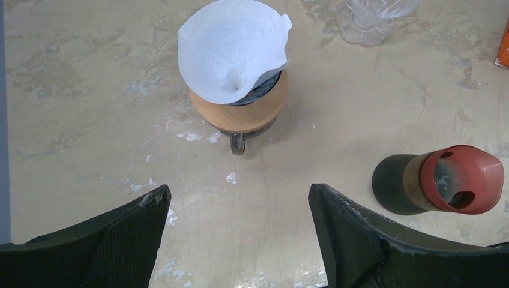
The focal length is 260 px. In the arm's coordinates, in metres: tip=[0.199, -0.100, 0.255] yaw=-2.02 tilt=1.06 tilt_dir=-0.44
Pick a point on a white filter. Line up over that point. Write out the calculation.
White filter: at (234, 34)
Going straight down, the gripper lands at: (255, 200)
Offset right in the picture ~ -0.017 m
Offset up in the picture ~ 0.153 m
Picture right, in the arm's axes = (cos(yaw), sin(yaw)) = (cos(-2.02), sin(-2.02)) = (-0.434, -0.901)
Picture up, in the arm's axes = (-sin(yaw), cos(yaw)) = (0.901, -0.434)
Move = offset right * picture right + offset up * picture up = -0.017 * (-0.434, -0.901) + 0.153 * (0.901, -0.434) = (0.145, -0.051) m
New position = tip + move = (0.199, -0.100) + (0.145, -0.051) = (0.344, -0.151) m
Length of the move = sqrt(0.145**2 + (-0.051)**2) = 0.154 m
Lined up before the move (within 0.02 m)? 0.154 >= 0.02, so no
